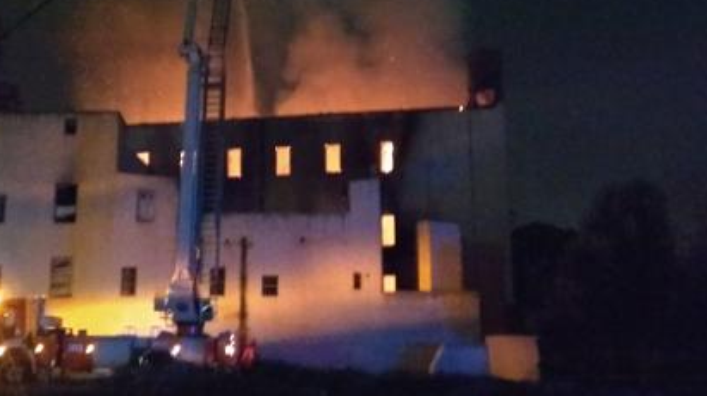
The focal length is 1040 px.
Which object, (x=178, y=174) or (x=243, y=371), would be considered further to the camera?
(x=178, y=174)

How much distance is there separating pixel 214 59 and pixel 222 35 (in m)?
0.90

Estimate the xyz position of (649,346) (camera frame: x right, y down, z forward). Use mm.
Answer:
(9530, 4798, 34428)

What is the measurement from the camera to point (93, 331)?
1538 inches

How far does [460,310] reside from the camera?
38.0 meters

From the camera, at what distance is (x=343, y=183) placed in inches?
1850

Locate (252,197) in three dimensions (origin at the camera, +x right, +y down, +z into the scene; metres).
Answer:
(-4.66, -0.04, 47.75)

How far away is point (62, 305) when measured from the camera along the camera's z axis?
1553 inches

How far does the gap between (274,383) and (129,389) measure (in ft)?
12.2

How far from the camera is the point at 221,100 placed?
34685 mm

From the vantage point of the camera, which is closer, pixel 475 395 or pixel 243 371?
pixel 475 395

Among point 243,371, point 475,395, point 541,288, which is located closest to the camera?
point 475,395

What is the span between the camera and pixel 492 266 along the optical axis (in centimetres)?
4353

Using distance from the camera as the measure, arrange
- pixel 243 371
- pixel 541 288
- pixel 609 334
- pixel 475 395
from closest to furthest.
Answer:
pixel 475 395
pixel 243 371
pixel 609 334
pixel 541 288

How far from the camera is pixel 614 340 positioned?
3544cm

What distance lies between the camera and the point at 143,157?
4746cm

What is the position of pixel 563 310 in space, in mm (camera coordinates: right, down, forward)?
(7134, 3835, 36148)

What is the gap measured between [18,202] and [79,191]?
96.6 inches

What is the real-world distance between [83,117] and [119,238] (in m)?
5.03

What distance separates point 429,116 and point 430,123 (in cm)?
32

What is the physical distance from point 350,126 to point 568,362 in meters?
17.0

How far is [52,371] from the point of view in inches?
1171
